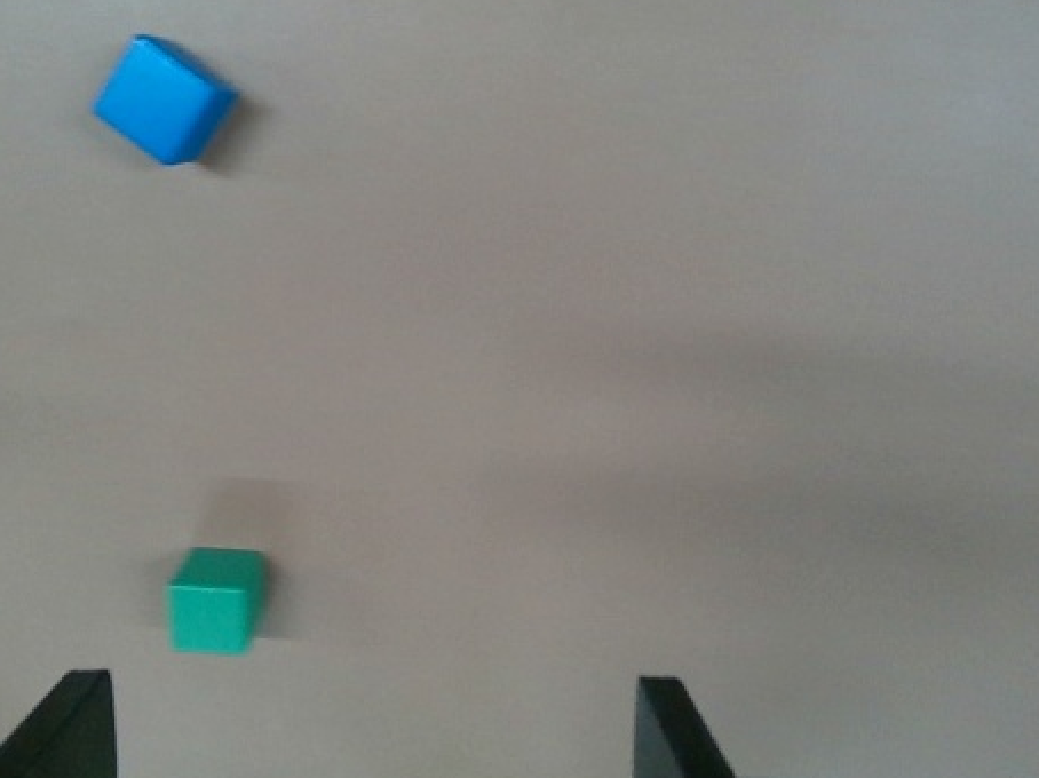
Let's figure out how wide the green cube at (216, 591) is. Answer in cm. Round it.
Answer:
6 cm
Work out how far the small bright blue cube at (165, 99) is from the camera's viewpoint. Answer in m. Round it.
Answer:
0.46 m
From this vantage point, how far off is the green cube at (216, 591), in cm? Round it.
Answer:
56 cm
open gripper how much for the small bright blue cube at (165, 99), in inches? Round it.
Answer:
2 in
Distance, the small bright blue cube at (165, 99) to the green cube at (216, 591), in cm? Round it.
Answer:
30 cm
